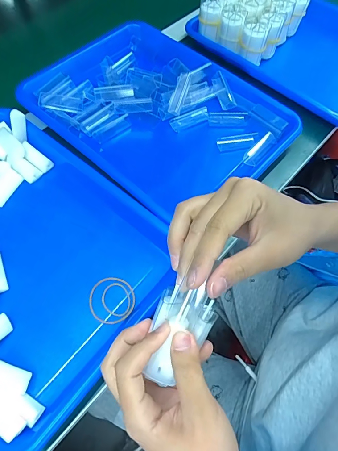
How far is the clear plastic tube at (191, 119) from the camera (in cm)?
44.6
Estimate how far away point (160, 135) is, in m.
0.421
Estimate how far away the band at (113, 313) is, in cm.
32.5
